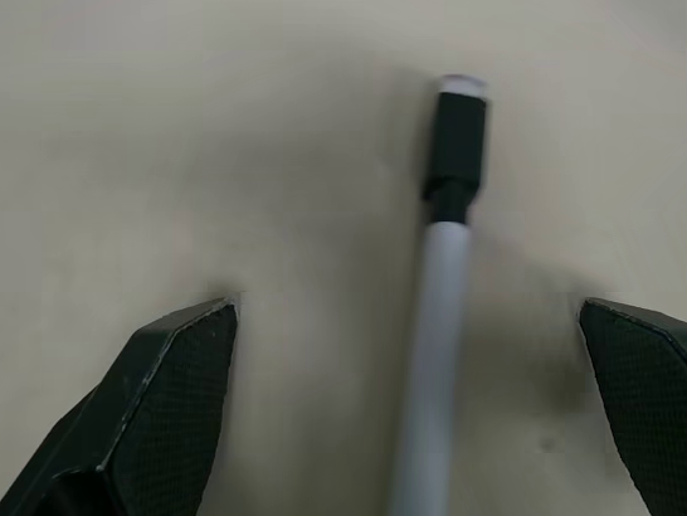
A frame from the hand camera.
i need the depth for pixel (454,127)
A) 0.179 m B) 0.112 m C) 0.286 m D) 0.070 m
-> B
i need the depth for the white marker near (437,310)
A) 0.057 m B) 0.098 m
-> B
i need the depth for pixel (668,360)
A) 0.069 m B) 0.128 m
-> A
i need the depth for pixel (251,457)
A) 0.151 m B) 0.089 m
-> B
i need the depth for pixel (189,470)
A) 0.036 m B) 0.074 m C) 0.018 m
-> B
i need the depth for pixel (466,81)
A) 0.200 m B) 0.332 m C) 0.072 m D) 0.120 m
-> D
